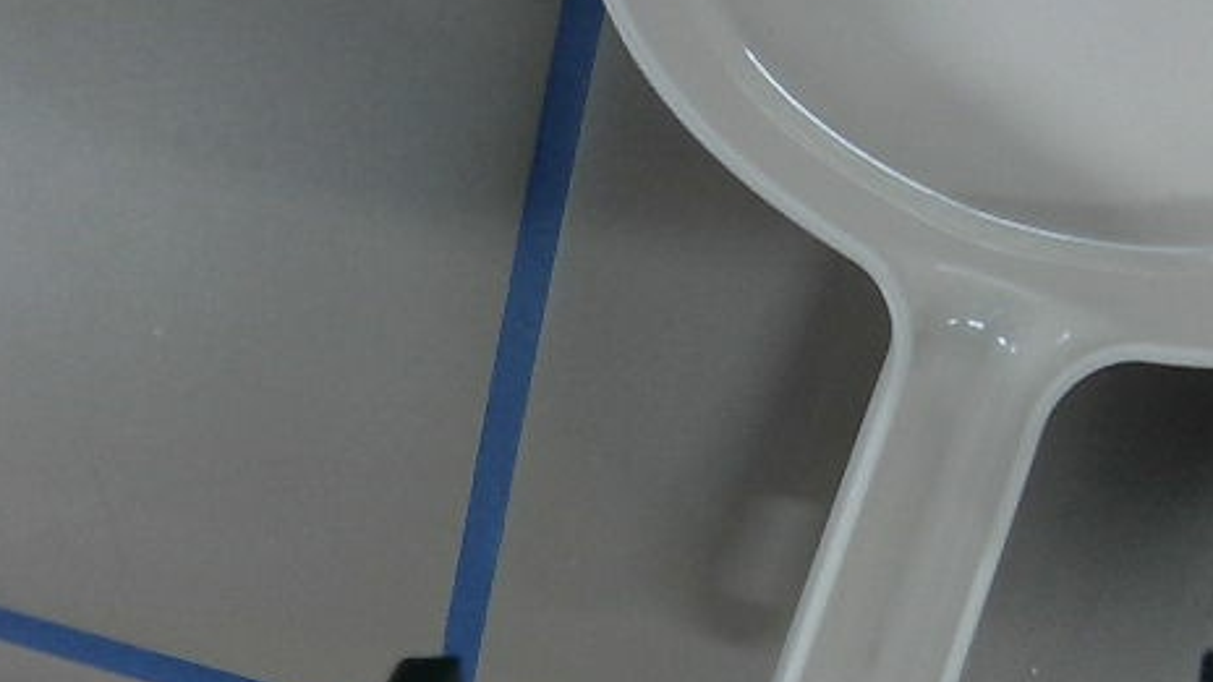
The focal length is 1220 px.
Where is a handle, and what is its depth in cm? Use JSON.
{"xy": [973, 377], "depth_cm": 23.1}
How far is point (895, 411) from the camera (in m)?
0.23
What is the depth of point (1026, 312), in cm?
23.4
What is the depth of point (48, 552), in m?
0.32
